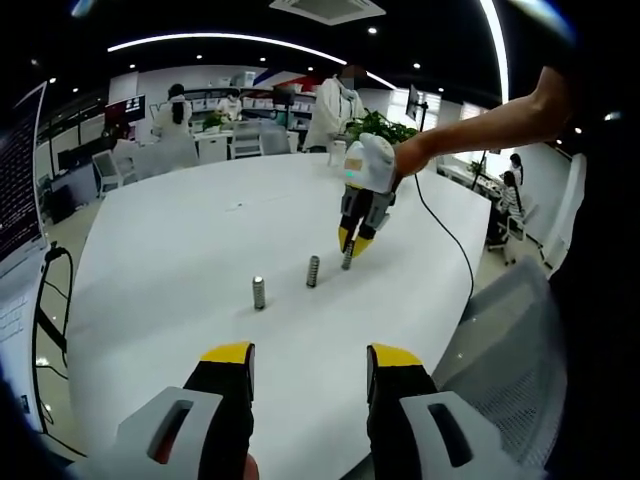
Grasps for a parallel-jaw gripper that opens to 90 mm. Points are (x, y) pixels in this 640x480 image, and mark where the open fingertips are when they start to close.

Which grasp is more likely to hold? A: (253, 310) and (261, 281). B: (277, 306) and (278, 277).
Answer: A

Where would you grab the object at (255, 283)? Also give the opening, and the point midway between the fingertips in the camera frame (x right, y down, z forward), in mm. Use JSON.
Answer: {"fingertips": [[245, 298], [272, 292]], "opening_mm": 39, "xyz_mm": [-75, 62, 275]}

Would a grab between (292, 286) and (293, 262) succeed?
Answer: No

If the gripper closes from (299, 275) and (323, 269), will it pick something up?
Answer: Yes

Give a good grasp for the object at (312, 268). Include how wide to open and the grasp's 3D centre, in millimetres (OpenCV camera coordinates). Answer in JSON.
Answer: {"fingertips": [[299, 270], [325, 277]], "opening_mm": 41, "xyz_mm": [-3, 38, 327]}

